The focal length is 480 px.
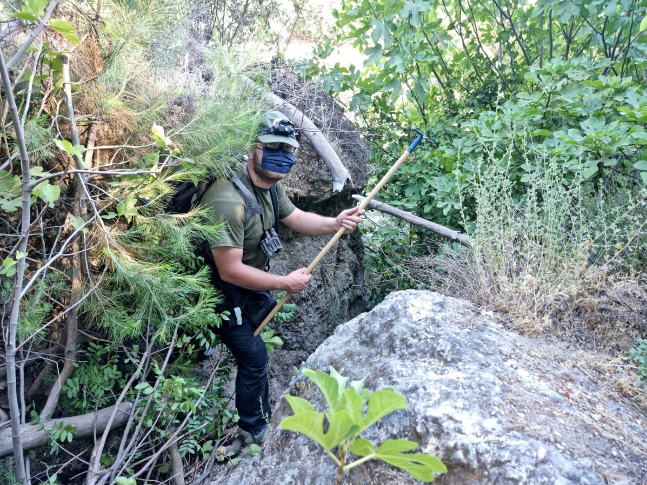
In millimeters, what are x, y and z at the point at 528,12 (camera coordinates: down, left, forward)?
(-2374, -2114, 4905)

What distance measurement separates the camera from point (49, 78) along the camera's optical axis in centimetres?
245

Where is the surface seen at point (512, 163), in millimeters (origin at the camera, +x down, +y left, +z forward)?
(-682, -1640, 4120)

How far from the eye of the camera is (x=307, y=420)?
48.1 inches

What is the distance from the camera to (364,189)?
5.68 meters

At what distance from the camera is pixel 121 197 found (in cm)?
261

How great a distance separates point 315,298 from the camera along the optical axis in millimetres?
4914

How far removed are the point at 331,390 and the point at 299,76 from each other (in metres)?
4.10

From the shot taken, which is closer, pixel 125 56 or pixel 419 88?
pixel 125 56

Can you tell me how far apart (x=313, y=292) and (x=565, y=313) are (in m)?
2.65

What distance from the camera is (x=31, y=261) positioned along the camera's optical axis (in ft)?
9.35

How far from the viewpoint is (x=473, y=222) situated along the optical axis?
3.88 m

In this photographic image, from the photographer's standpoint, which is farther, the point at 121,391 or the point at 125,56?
the point at 121,391

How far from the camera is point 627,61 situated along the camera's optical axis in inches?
178

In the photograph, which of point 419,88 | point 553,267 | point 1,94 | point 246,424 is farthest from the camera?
point 419,88

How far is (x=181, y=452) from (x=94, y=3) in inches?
111

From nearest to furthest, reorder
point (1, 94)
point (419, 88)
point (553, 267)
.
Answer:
point (1, 94), point (553, 267), point (419, 88)

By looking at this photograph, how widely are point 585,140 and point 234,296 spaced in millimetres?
2630

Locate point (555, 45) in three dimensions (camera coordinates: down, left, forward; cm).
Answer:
(-216, -253, 519)

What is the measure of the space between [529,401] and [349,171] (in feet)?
11.5

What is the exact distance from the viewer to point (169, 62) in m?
3.28

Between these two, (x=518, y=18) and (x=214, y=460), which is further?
(x=518, y=18)

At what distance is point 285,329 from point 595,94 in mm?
3329
